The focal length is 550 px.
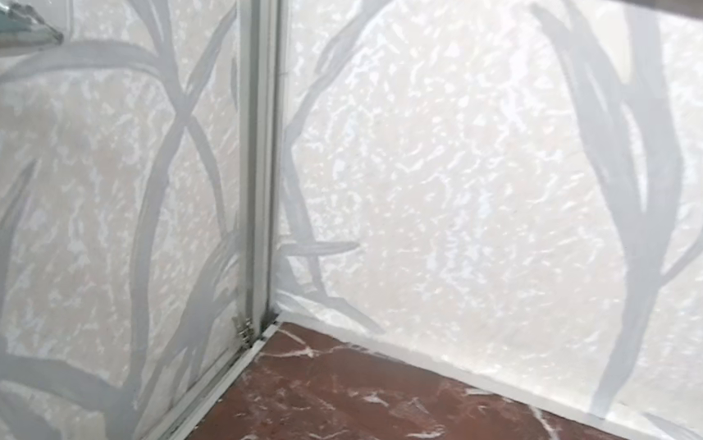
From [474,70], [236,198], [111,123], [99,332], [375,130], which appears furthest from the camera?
[236,198]

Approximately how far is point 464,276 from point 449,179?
98 millimetres

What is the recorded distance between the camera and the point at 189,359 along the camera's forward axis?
566 millimetres

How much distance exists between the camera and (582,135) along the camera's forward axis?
0.469 meters

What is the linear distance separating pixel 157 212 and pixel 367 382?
0.789ft

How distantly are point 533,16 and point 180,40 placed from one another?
0.914ft

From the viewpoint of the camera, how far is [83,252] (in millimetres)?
407

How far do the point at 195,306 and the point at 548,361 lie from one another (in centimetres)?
36.3

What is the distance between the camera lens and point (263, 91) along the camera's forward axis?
53.1cm

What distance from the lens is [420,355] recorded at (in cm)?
58.6

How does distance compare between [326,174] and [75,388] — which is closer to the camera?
[75,388]

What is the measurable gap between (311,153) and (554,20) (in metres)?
0.253

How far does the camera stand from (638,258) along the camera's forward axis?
1.594ft

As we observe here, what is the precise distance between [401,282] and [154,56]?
0.303 m

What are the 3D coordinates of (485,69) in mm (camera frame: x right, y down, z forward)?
(118, -120, 480)

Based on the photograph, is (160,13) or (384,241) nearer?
(160,13)

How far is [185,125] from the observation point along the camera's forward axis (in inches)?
18.92

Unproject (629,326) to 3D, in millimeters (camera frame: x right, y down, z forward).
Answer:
(274, 98, 510)

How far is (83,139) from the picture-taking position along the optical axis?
1.269 feet

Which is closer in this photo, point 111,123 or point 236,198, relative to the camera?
point 111,123

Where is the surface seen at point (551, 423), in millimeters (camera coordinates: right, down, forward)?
(198, 187, 511)

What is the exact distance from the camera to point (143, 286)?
476mm

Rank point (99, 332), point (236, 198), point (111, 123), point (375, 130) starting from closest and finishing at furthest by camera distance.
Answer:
point (111, 123)
point (99, 332)
point (375, 130)
point (236, 198)
